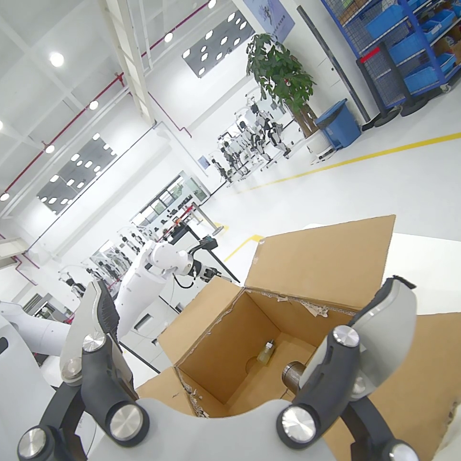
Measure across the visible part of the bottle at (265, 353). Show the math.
Real size: about 5.4 cm
Endpoints: (261, 362), (272, 340)
Size in pixels = sqrt((272 - 261)^2 + (362 - 340)^2) = 25 px
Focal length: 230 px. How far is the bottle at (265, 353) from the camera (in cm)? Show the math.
Distance from the camera = focal length * real size / size in pixels = 230 * 5.4 / 25 = 49.7 cm
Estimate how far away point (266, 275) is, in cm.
47.1
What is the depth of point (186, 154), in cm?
586.7
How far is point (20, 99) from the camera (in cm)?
382.1
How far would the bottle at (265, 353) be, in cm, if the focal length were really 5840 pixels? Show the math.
Distance from the camera = focal length * real size / size in pixels = 5840 * 5.4 / 25 = 1261.4 cm
